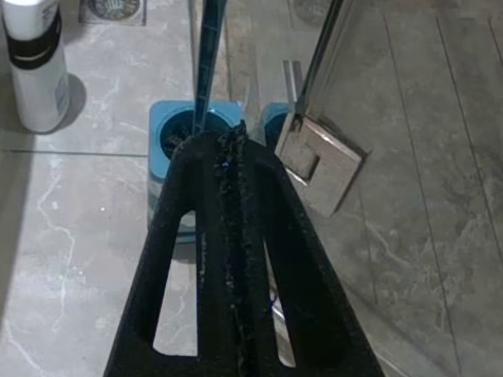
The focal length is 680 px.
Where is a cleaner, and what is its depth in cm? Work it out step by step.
Pixel: (33, 25)
Edges: (6, 36), (62, 29)
Size in the image = sqrt((62 - 6)^2 + (36 - 29)^2) = 56 px
Real size ≈ 5.9 cm
Distance from the camera = focal length * real size / size in the image = 680 * 5.9 / 56 = 71.6 cm
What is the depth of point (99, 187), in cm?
78.6
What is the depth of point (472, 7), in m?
0.351
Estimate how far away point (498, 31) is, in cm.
35.2
